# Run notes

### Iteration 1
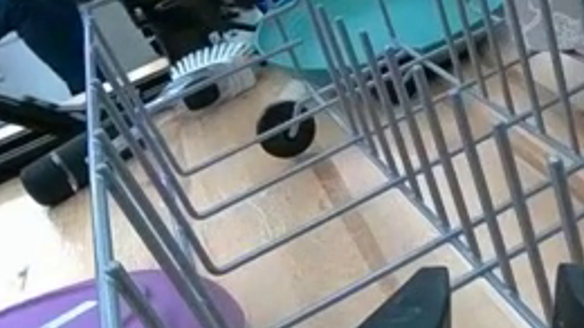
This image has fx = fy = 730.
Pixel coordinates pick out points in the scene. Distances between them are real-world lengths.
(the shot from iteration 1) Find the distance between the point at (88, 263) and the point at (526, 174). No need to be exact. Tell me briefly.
approx 35 centimetres
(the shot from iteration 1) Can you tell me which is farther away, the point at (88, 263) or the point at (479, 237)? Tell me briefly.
The point at (88, 263) is more distant.

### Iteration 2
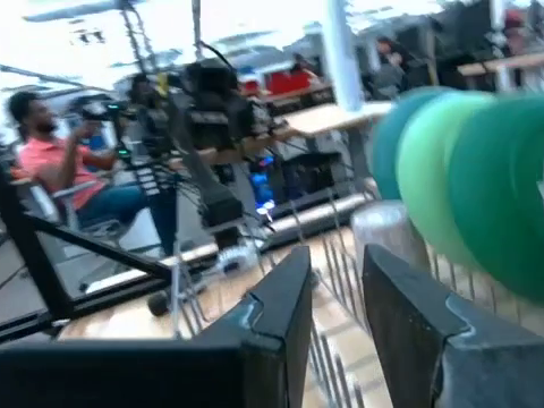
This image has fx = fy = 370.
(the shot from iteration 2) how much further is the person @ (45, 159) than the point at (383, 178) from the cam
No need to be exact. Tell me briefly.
About 223 centimetres further away.

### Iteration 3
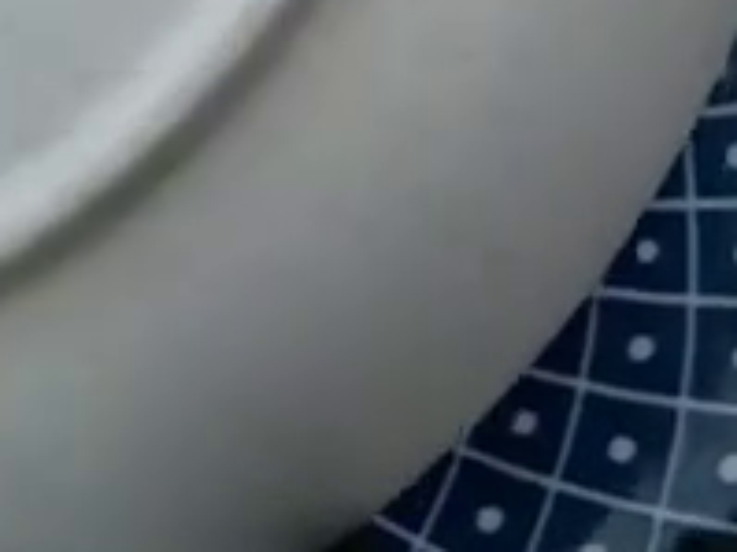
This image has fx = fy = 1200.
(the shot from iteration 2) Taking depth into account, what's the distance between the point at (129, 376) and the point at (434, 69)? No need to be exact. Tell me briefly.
Just about 444 centimetres.

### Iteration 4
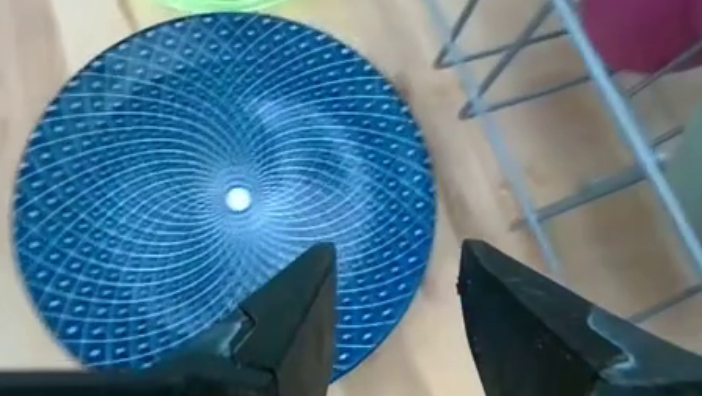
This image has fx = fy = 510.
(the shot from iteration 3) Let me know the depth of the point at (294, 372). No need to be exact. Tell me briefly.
About 9 centimetres from the camera.

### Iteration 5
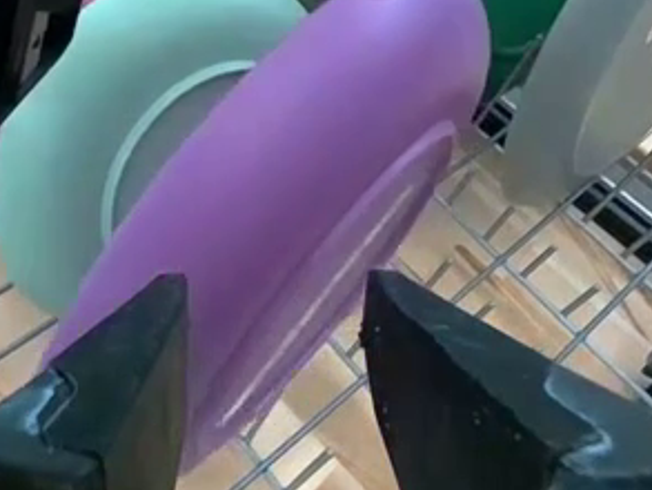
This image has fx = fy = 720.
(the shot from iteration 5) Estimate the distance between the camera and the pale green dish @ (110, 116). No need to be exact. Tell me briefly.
It's roughly 28 centimetres from the lens.
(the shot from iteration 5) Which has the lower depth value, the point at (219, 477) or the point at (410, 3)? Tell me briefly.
The point at (410, 3) is closer.
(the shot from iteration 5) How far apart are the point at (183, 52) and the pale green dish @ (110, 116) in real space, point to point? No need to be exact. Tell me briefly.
My estimate is 4 centimetres.
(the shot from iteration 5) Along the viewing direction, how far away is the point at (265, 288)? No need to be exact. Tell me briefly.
Roughly 14 centimetres.
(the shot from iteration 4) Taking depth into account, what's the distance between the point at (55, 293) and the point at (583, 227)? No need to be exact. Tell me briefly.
It's about 29 centimetres.
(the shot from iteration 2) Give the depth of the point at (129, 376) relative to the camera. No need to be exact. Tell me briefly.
About 4 centimetres.
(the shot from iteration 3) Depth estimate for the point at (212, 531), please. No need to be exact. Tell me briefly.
Approximately 10 centimetres.
